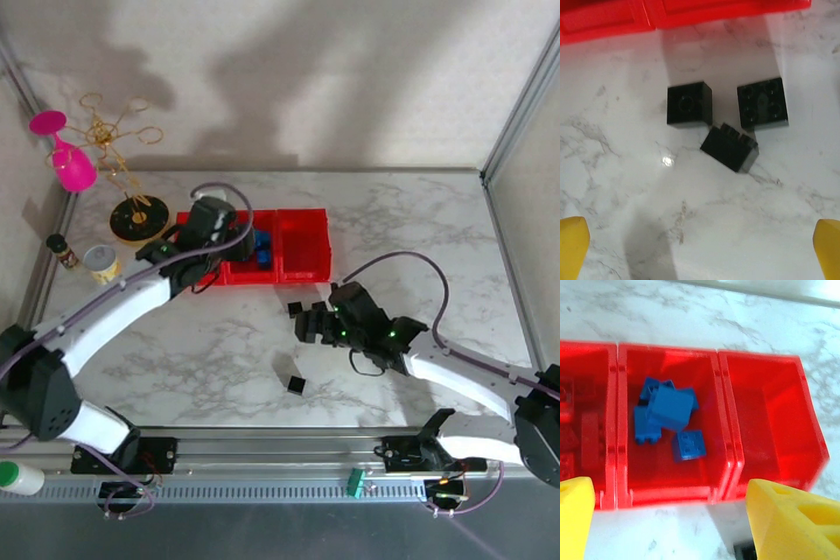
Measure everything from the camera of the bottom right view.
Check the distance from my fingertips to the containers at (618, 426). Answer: 5.6 inches
